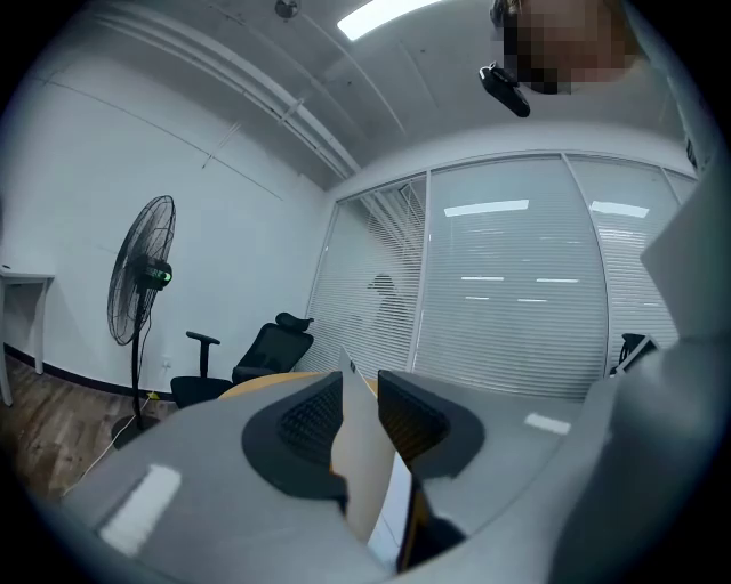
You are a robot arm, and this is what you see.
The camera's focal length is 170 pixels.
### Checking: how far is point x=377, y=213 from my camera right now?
approx. 149.9 centimetres

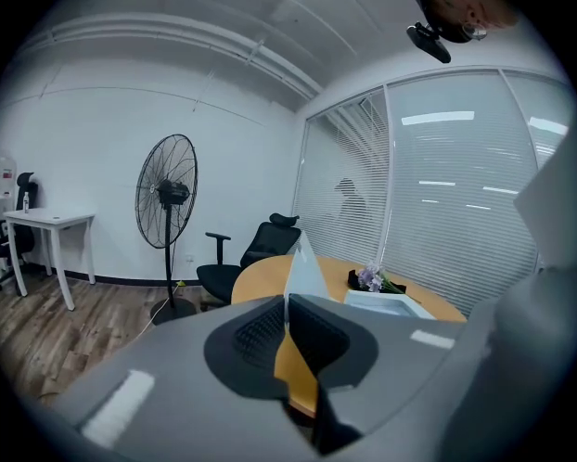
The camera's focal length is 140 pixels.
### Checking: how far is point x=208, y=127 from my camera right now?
approx. 119.0 centimetres

